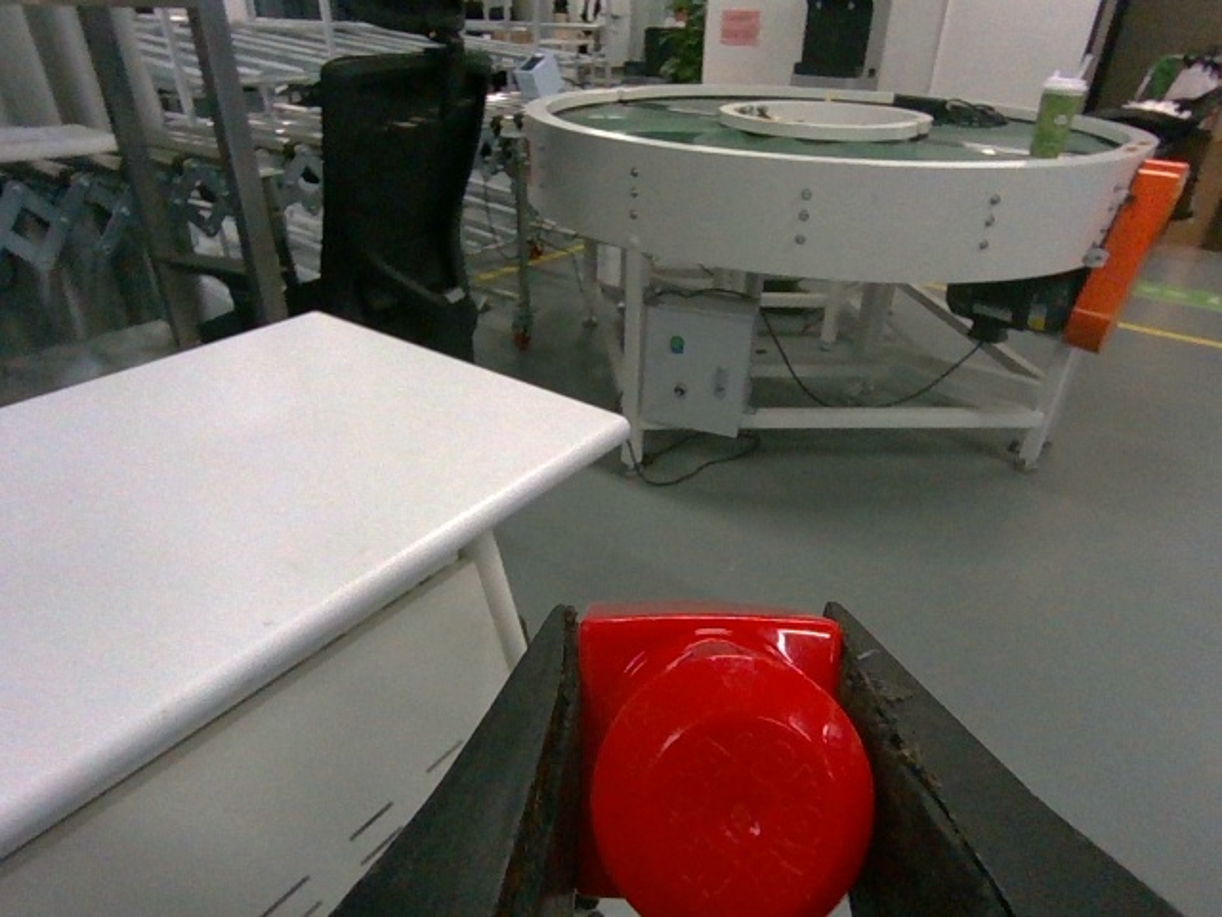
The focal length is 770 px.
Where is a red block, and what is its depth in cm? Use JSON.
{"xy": [716, 755], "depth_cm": 7.0}
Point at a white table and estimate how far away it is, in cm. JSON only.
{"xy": [231, 497], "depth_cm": 60.2}
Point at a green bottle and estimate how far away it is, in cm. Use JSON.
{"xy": [1060, 113], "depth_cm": 170.8}
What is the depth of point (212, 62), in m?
1.070
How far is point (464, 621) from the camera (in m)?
0.797
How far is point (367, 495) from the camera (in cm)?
60.6
